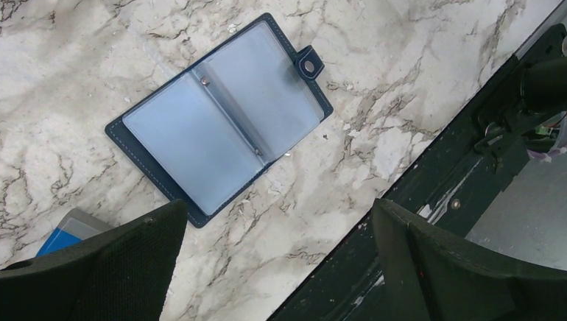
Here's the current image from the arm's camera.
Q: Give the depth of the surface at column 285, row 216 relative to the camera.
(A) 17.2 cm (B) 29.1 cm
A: B
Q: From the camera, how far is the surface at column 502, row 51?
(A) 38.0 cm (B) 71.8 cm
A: A
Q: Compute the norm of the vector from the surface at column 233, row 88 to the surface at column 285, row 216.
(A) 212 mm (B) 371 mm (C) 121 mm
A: C
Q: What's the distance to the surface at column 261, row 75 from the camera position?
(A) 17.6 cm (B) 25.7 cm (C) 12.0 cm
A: B
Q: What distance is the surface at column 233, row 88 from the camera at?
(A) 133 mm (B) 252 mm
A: B
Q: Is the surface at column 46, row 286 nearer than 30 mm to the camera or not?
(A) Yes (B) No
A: B
